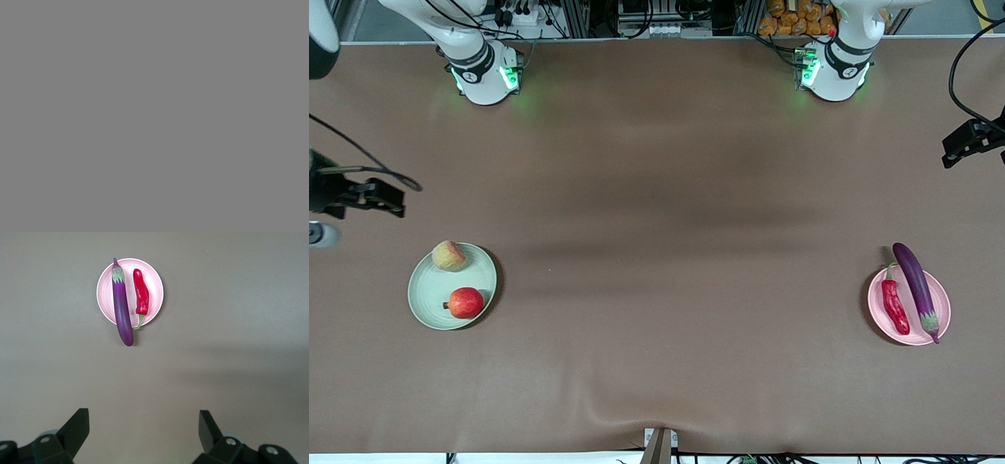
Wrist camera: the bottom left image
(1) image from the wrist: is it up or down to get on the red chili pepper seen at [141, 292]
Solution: From the wrist cam's viewpoint, getting the tool on the red chili pepper seen at [141, 292] means going up.
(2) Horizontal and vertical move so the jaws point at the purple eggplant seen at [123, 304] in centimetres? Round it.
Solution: Before approaching the purple eggplant seen at [123, 304], the arm must first move 8cm to the left and 16cm up.
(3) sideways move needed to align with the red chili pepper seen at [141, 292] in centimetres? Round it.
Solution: To be in line with the red chili pepper seen at [141, 292], the fingertips should slide 3cm to the left.
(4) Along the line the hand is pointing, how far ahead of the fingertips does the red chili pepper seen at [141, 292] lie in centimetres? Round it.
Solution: The approach-axis offset between the TCP and the red chili pepper seen at [141, 292] is 39cm.
